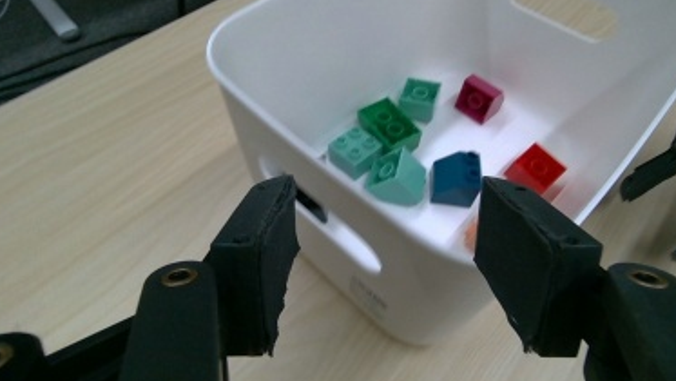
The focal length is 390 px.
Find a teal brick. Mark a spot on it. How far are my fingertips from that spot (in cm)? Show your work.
Where the fingertips would meet: at (390, 211), depth ≈ 11.2 cm
Teal brick: at (385, 122), depth ≈ 31.6 cm
Forward = object depth − fingertip depth = 31.6 − 11.2 = 20.4 cm
Right of the fingertips ≈ 1.5 cm
Down from the fingertips ≈ -5.9 cm
Total distance = √(forward² + right² + down²) = √(20.4² + 1.5² + (-5.9)²) = 21.3 cm
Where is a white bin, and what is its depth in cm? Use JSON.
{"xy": [319, 51], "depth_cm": 25.7}
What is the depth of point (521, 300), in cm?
8.2
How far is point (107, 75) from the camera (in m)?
0.381
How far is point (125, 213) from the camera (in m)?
0.297
